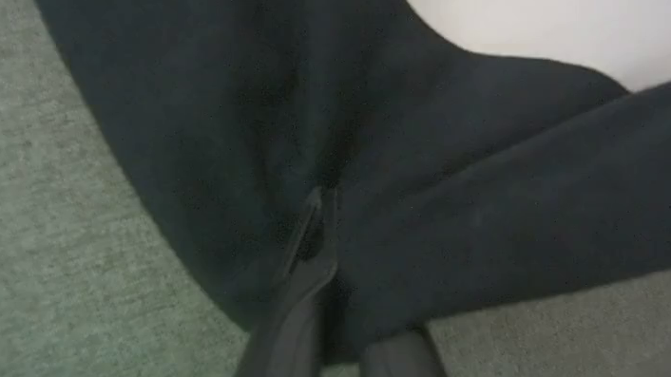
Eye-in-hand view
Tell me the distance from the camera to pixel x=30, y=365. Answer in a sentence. It's roughly 0.104 meters from the lens.
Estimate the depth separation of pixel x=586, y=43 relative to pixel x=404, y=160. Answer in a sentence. Depth difference is 0.021 meters.
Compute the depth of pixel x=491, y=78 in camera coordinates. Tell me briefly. Close to 0.117 meters.
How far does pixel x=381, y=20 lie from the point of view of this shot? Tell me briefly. Looks like 0.116 meters.
